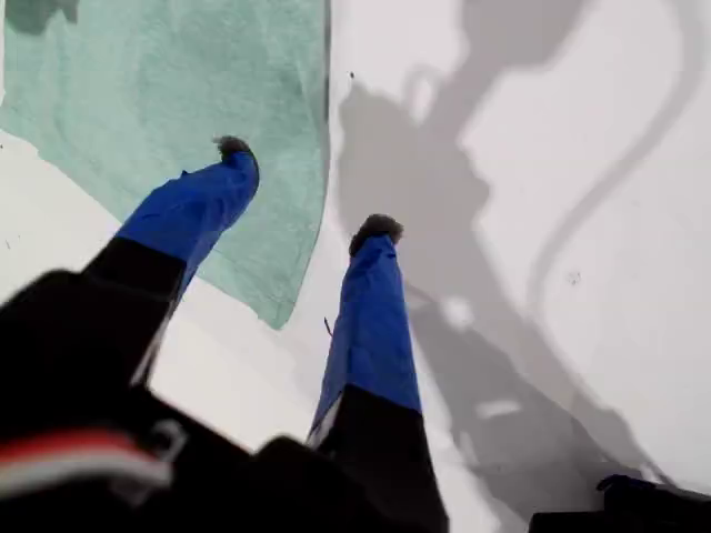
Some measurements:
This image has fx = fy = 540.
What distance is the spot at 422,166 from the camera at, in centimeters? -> 25.4
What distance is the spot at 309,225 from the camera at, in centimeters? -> 28.9
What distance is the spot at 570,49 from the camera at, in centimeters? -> 21.3
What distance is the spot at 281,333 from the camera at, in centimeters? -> 32.2
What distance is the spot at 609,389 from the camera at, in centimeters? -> 23.8
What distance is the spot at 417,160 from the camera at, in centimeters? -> 25.4
